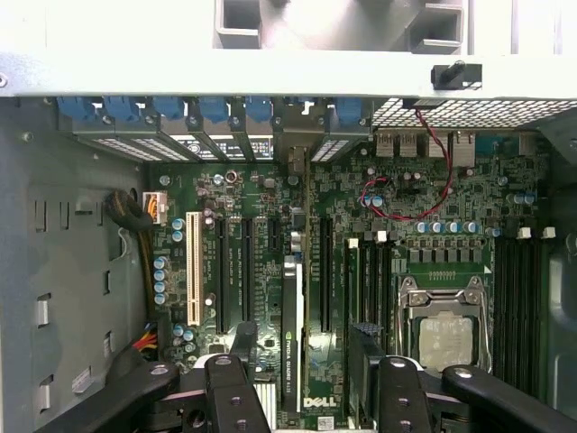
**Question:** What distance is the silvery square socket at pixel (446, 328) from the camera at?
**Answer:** about 28.1 cm

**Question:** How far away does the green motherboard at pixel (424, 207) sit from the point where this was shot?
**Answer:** about 28.5 cm

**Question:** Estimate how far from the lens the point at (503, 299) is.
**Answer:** about 28.6 cm

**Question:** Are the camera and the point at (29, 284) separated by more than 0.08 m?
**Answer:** yes

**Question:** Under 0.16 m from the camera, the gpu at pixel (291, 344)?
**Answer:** no

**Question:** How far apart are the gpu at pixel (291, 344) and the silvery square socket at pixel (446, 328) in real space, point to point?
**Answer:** about 14.6 cm

